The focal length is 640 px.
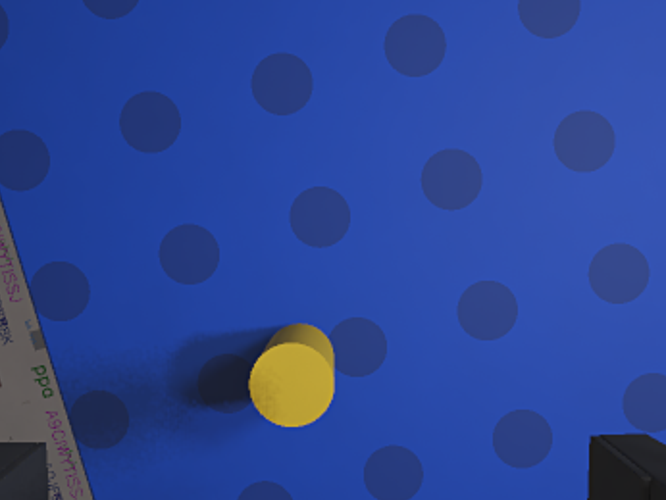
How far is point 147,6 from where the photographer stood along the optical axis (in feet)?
0.92

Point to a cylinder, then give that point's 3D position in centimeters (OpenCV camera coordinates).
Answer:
(293, 375), at (-1.4, 4.4, 22.3)

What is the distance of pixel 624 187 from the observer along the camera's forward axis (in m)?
0.28

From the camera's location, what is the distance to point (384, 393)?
280 mm

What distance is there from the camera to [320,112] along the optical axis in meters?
0.28

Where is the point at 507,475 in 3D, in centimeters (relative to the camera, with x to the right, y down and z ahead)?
(7.7, 10.0, 28.0)

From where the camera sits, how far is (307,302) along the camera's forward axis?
28.0 cm

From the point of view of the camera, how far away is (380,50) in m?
0.28

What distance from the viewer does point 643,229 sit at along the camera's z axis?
11.02 inches

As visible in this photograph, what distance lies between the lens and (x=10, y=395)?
890 millimetres

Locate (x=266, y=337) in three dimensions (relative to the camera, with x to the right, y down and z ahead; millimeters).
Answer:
(-29, 38, 280)
